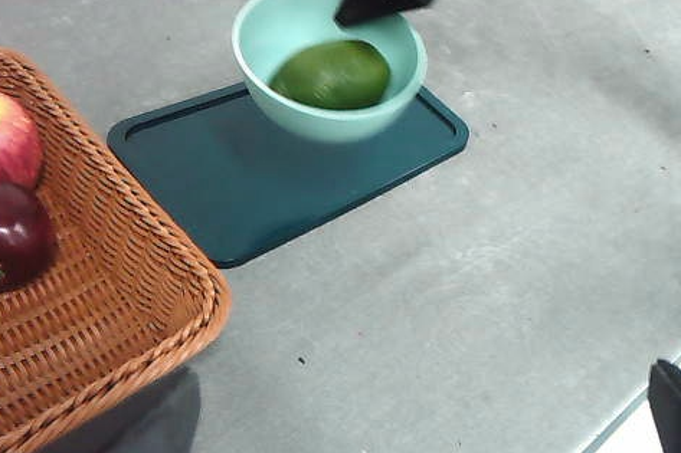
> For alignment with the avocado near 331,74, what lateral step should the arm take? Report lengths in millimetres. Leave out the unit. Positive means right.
-74
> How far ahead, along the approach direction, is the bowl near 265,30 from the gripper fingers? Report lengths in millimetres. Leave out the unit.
410
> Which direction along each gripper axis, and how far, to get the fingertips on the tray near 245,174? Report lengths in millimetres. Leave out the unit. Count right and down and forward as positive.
[-142, 70, 384]
